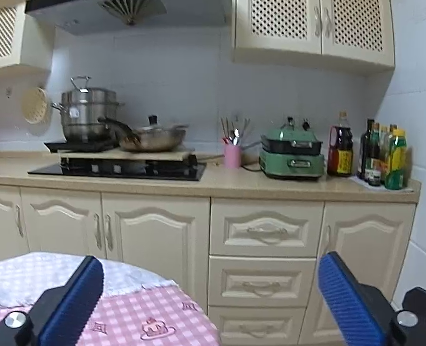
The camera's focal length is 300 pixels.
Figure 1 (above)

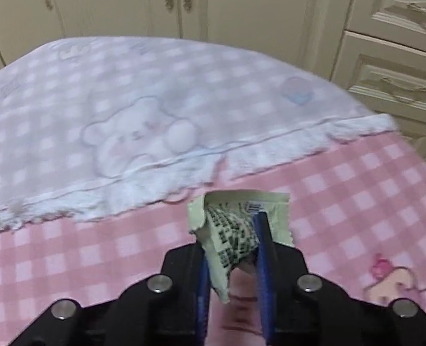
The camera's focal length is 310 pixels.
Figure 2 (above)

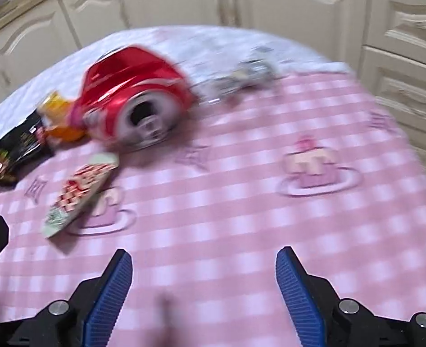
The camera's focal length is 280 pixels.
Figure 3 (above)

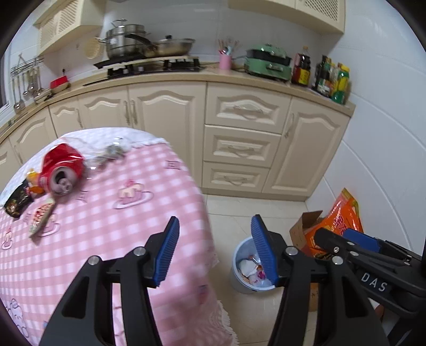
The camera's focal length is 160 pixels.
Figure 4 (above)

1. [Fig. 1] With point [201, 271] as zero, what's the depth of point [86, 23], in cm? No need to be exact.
27
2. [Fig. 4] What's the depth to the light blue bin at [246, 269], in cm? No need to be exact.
73
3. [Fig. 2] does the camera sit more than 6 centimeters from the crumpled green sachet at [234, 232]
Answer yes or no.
Yes.
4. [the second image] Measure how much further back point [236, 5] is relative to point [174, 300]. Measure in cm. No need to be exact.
58
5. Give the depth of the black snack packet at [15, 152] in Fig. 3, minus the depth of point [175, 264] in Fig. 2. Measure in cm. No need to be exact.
13
